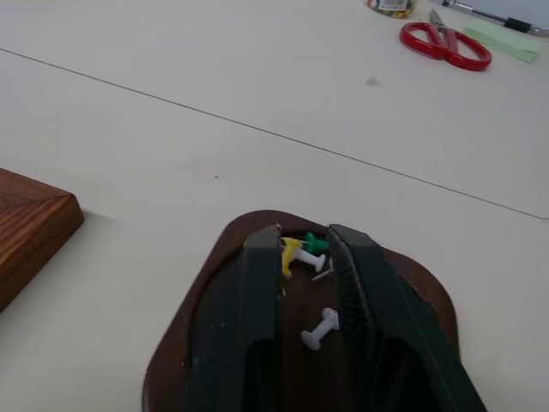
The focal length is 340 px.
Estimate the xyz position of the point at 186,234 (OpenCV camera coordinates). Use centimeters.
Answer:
(-3.5, 1.2, 14.1)

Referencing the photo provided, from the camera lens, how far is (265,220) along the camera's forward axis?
145 millimetres

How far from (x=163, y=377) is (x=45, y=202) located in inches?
3.02

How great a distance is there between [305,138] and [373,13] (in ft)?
0.952

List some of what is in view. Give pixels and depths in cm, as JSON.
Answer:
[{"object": "tray", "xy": [178, 330], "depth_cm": 10.8}]

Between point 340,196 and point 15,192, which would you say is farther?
point 340,196

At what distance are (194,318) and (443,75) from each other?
0.314m

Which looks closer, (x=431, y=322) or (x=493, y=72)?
(x=431, y=322)

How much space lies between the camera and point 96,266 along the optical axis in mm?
127

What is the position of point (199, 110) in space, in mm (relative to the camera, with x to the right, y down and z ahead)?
(-42, -58, 203)

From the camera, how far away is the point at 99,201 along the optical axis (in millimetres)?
145

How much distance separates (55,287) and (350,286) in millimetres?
105

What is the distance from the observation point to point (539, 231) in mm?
186

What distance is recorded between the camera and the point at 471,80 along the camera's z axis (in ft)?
1.040

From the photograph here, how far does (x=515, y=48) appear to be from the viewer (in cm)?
37.9

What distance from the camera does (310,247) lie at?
0.136 m

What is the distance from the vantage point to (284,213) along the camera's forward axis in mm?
151

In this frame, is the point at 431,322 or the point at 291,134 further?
the point at 291,134
